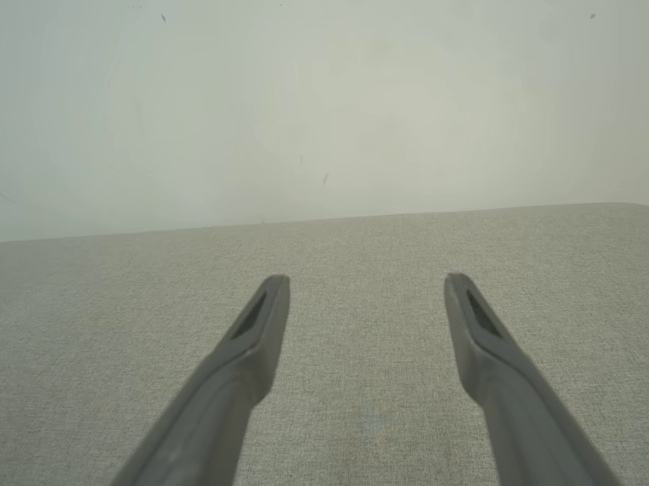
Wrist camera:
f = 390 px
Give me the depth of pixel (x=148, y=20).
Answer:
534 mm
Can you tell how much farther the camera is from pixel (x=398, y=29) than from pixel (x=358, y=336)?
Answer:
210 mm
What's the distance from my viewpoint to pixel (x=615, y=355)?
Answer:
228 mm
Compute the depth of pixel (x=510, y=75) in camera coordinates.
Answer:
485 mm
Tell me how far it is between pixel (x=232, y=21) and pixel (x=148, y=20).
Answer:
112 mm
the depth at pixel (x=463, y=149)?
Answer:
541 mm
